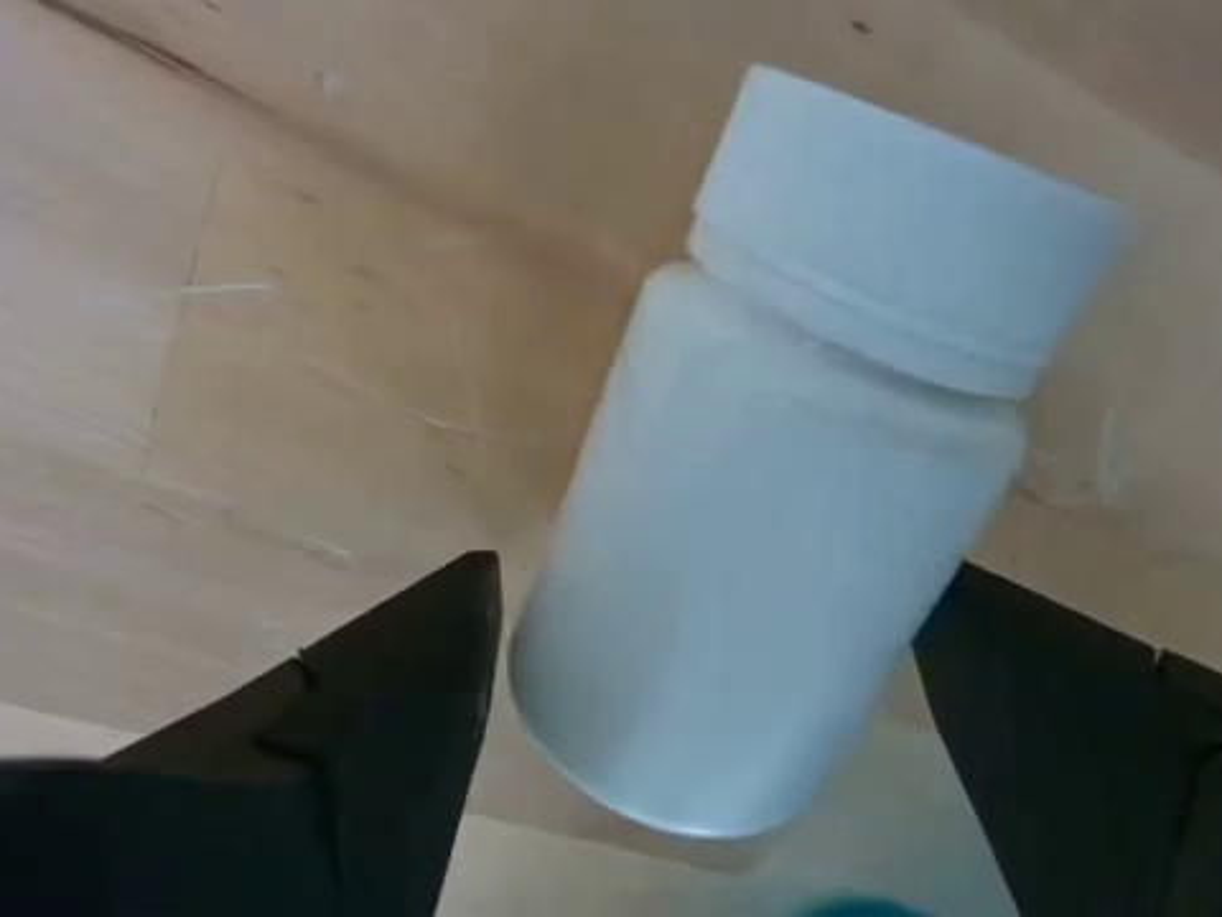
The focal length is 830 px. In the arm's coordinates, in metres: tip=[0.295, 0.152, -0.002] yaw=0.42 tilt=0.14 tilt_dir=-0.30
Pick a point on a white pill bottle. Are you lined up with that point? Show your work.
White pill bottle: at (805, 447)
Going straight down, the gripper lands at: (723, 593)
Gap right in the image ≈ 0.000 m
Gap up in the image ≈ 0.034 m
Image right, in the arm's axes = (cos(yaw), sin(yaw)) = (cos(0.42), sin(0.42)) = (0.913, 0.408)
Image up, in the arm's axes = (-sin(yaw), cos(yaw)) = (-0.408, 0.913)
Move = gap right · image right + gap up · image up = 0.000 · (0.913, 0.408) + 0.034 · (-0.408, 0.913) = (-0.014, 0.031) m
Target = tip + move = (0.295, 0.152) + (-0.014, 0.031) = (0.281, 0.183) m
Distance to move = √((-0.014)² + 0.031²) = 0.034 m
Lined up (within 0.02 m)? 0.034 ≥ 0.02, so no
